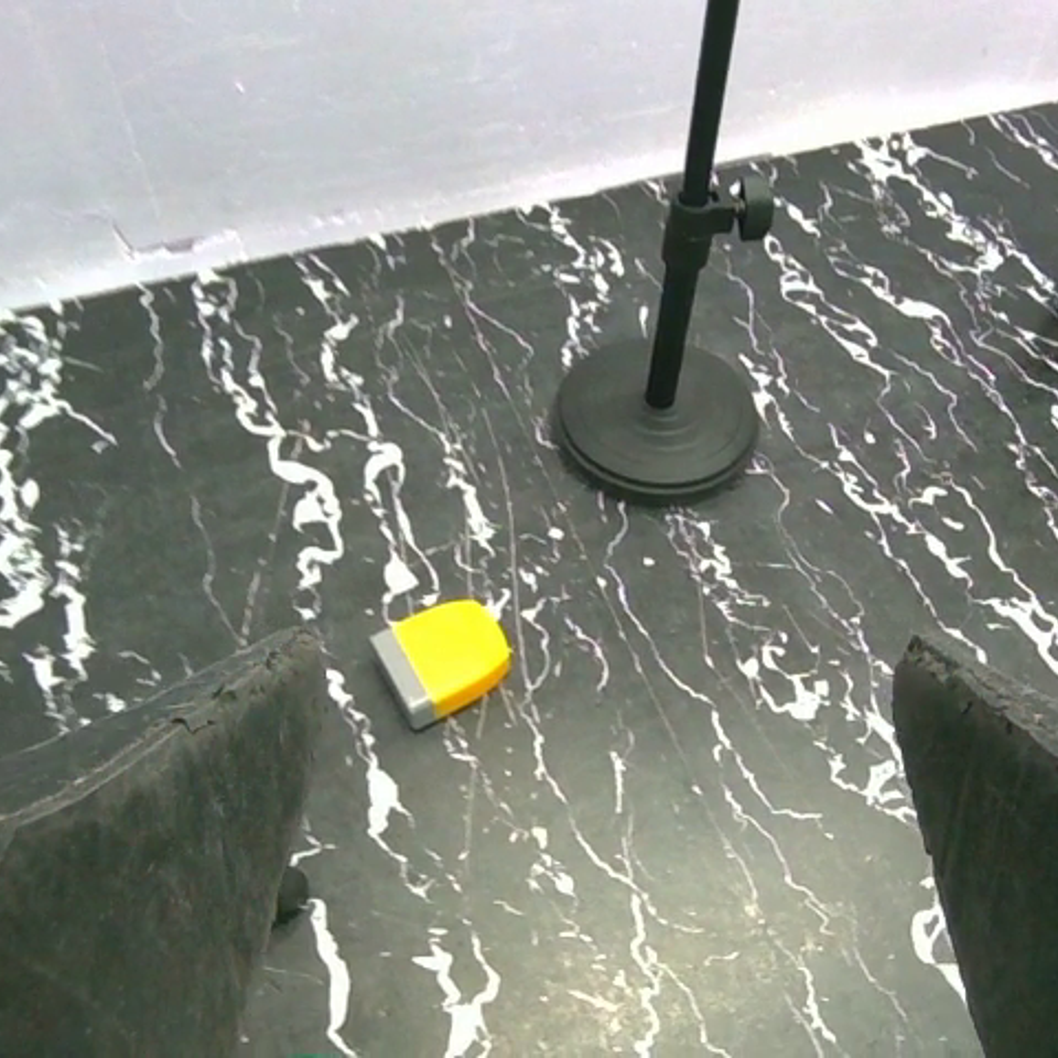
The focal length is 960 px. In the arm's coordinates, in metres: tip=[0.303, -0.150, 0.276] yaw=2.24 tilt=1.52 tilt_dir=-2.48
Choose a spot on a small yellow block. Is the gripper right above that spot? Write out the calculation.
Small yellow block: at (441, 649)
Spot straight below the gripper: (552, 997)
Offset right in the picture ~ -0.055 m
Offset up in the picture ~ 0.134 m
Picture right, in the arm's axes = (cos(yaw), sin(yaw)) = (cos(2.24), sin(2.24)) = (-0.620, 0.784)
Picture up, in the arm's axes = (-sin(yaw), cos(yaw)) = (-0.784, -0.620)
Move = offset right * picture right + offset up * picture up = -0.055 * (-0.620, 0.784) + 0.134 * (-0.784, -0.620) = (-0.071, -0.126) m
New position = tip + move = (0.303, -0.150) + (-0.071, -0.126) = (0.232, -0.276) m
Distance to move = sqrt((-0.071)**2 + (-0.126)**2) = 0.145 m
Lined up (within 0.02 m)? 0.145 >= 0.02, so no
